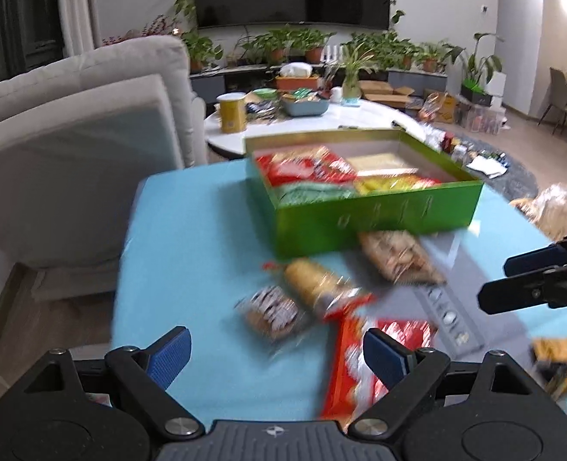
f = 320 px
Operator: Locate a blue-covered table with one point. Don't guess: give null if it isn't shown.
Robot: <197, 235>
Operator: please estimate depth for the spot at <465, 115>
Answer in cm.
Robot: Around 235.8 cm.
Operator: Depth estimate for the green box at <366, 222>, please. Answer in cm. Don't guess: give null if it isn't shown.
Robot: Around 33.6 cm.
Operator: At which pixel can you see a brown packet, and how far away, in cm? Don't guess: give null if it isn't shown.
Robot: <398, 255>, 32.2 cm
